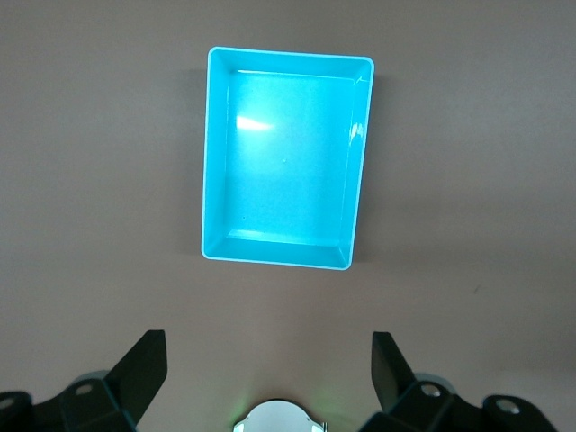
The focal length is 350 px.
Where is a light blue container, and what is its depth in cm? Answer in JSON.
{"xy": [286, 112], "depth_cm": 61.3}
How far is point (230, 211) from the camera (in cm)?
65.0
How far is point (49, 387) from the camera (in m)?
0.737
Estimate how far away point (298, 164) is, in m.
0.630
